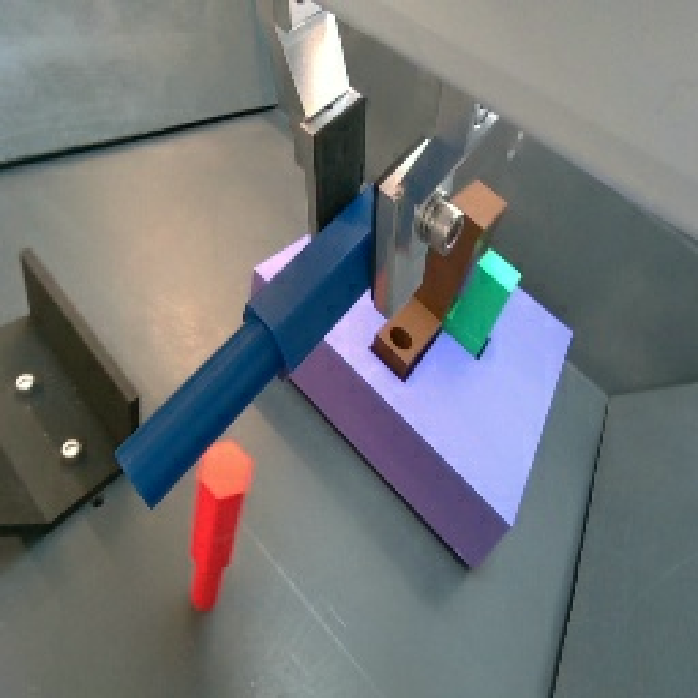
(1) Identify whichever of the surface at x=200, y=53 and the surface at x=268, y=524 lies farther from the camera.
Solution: the surface at x=200, y=53
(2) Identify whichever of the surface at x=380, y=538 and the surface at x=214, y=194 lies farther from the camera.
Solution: the surface at x=214, y=194
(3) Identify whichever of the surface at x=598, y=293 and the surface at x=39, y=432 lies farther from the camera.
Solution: the surface at x=598, y=293
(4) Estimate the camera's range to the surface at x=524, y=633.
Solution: about 29.5 cm
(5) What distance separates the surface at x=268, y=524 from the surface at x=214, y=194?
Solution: about 29.6 cm
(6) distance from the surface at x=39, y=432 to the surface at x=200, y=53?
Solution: about 42.5 cm
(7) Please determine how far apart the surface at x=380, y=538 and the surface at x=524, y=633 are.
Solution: about 11.2 cm
